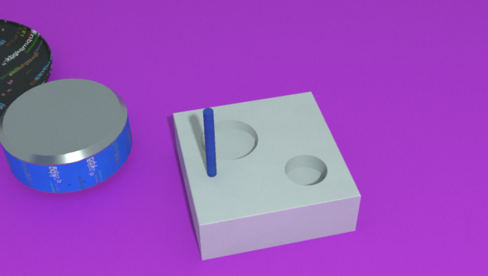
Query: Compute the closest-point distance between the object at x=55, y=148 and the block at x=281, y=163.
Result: around 3 centimetres
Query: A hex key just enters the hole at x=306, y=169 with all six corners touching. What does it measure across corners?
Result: around 3 centimetres
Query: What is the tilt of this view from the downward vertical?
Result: around 46°
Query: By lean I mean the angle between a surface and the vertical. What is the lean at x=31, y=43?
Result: around 66°
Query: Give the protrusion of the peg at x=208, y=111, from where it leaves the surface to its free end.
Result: around 5 centimetres
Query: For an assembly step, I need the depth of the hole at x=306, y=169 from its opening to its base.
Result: around 1 centimetre
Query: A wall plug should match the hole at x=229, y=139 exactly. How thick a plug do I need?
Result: around 4 centimetres
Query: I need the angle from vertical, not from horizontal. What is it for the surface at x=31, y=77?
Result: around 89°
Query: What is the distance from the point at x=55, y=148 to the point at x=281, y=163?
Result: around 14 centimetres
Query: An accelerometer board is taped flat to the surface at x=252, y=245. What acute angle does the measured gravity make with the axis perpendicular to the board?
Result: around 90°
